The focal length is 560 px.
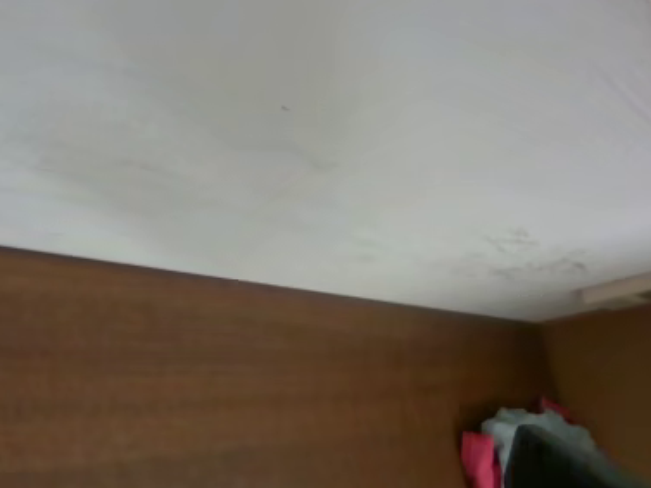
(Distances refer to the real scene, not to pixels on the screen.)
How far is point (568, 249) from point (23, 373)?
0.505m

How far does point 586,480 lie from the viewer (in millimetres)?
80

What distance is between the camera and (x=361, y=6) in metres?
0.212

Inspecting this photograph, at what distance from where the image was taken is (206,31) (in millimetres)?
209

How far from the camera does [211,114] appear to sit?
26.3cm

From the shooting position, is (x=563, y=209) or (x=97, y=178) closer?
(x=97, y=178)

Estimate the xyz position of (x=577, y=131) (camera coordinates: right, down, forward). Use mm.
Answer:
(141, -64, 345)

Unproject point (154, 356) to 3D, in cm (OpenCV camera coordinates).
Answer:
(-13.6, 8.9, 42.8)

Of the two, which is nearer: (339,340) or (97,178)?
(97,178)

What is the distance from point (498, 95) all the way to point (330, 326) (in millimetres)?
366

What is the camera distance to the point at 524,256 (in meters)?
0.593

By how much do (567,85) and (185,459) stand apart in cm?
35.4

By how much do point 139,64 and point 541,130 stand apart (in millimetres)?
225

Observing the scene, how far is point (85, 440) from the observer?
36.3 centimetres

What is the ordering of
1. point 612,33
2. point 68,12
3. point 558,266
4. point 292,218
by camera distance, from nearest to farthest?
point 68,12 < point 612,33 < point 292,218 < point 558,266

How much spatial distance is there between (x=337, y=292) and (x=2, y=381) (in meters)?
0.369

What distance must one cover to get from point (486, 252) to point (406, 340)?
0.647ft

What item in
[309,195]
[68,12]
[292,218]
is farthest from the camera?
[292,218]

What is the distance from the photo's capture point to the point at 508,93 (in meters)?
0.291

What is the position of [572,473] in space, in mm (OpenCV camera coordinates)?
(34, 32, 82)

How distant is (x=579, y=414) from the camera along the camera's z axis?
98.0 cm

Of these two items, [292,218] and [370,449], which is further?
[370,449]

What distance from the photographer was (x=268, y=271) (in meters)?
0.510
